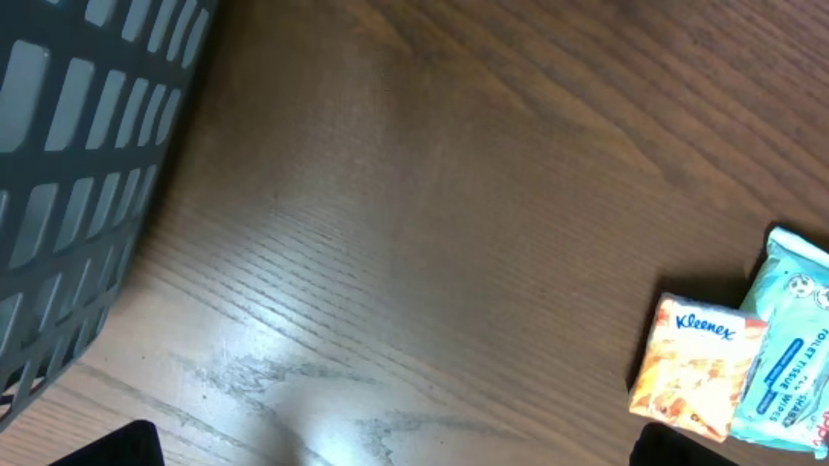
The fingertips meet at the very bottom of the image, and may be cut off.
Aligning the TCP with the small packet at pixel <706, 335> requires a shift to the right.
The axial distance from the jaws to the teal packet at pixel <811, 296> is 18 centimeters.
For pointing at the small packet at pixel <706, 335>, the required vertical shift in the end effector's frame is down.
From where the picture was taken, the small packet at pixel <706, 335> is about 28 centimeters away.
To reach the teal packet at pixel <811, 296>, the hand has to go right.
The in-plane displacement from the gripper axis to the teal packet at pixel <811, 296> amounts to 24 centimeters right and 6 centimeters down.
